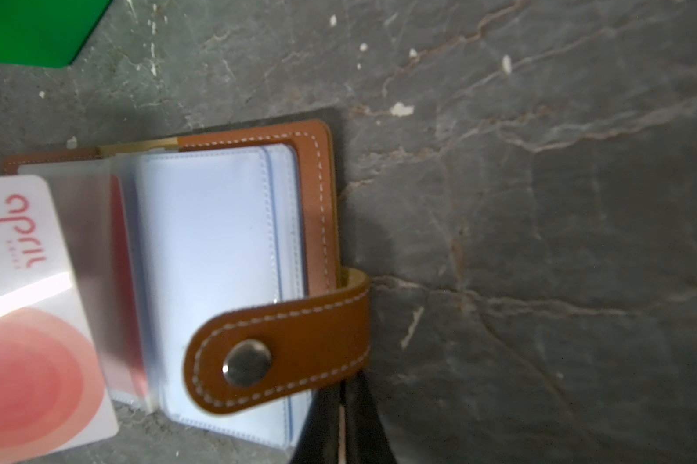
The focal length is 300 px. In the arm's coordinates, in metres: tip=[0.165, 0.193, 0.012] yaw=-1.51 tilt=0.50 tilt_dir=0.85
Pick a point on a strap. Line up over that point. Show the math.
Strap: at (313, 333)
Going straight down, the gripper lands at: (345, 369)
Offset right in the picture ≈ 0.002 m
Offset up in the picture ≈ 0.026 m
Picture right, in the arm's axes = (cos(yaw), sin(yaw)) = (cos(-1.51), sin(-1.51)) = (0.061, -0.998)
Picture up, in the arm's axes = (-sin(yaw), cos(yaw)) = (0.998, 0.061)
Move = offset right × picture right + offset up × picture up = 0.002 × (0.061, -0.998) + 0.026 × (0.998, 0.061) = (0.026, 0.000) m
New position = tip + move = (0.165, 0.193) + (0.026, 0.000) = (0.191, 0.193) m
Distance to move = √(0.026² + 0.000²) = 0.026 m
Lined up before the move (within 0.02 m)? 0.026 ≥ 0.02, so no
